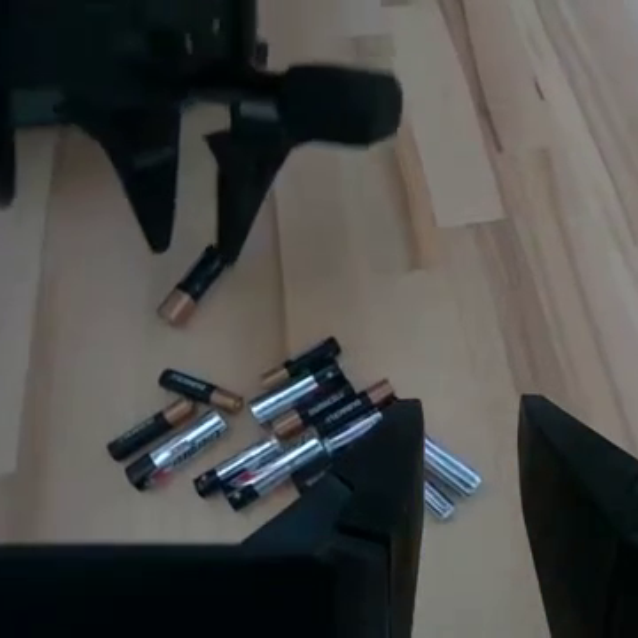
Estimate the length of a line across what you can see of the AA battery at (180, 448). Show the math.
Real size: about 4.9 cm
Edge pixels: (132, 481), (223, 420)
Size in the image = sqrt((223 - 132)^2 + (481 - 420)^2) = 110 px
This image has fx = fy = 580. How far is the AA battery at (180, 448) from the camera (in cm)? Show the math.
Distance = focal length * real size / size in the image = 580 * 4.9 / 110 = 25.8 cm
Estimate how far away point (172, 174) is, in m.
0.295
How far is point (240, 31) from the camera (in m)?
0.240
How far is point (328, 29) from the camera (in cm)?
42.0
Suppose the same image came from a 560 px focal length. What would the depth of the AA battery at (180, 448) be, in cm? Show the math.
Distance = focal length * real size / size in the image = 560 * 4.9 / 110 = 24.9 cm
